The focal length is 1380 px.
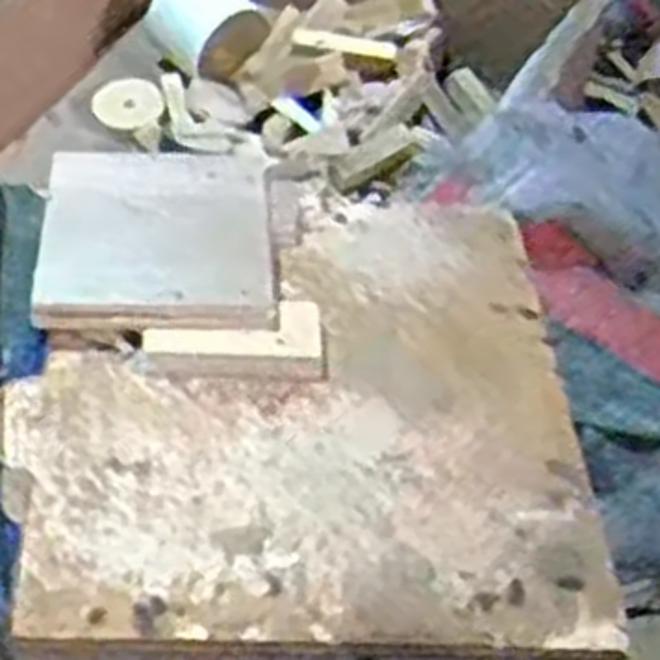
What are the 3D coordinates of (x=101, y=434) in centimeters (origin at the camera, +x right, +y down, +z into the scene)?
(-11.7, 5.3, 69.9)

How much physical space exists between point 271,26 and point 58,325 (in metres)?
0.555

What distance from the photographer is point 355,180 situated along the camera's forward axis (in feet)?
3.610

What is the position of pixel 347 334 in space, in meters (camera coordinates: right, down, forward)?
(0.010, 0.002, 0.780)

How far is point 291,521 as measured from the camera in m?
0.670

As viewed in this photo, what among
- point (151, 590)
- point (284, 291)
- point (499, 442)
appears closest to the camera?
point (151, 590)

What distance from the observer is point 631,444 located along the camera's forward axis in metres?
0.942

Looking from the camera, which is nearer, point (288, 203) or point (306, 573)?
point (306, 573)

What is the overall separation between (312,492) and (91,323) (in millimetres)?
154

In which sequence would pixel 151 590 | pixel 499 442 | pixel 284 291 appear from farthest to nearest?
pixel 284 291, pixel 499 442, pixel 151 590

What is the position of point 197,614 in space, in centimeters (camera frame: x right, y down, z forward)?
(-6.0, 12.9, 62.6)

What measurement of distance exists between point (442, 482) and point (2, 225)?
0.314 m

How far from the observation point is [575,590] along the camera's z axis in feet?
2.160

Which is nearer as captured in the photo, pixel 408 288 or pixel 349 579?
pixel 349 579

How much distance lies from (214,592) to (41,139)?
0.672 m

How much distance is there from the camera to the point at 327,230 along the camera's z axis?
0.844 metres

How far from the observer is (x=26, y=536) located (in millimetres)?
646

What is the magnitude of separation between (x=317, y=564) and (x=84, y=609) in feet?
0.363

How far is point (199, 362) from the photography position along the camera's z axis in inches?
29.00

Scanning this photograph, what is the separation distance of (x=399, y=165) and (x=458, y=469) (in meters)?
0.446

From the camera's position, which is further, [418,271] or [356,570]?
[418,271]

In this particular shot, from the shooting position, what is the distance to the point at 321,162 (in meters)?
1.131

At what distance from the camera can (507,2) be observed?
1212 mm
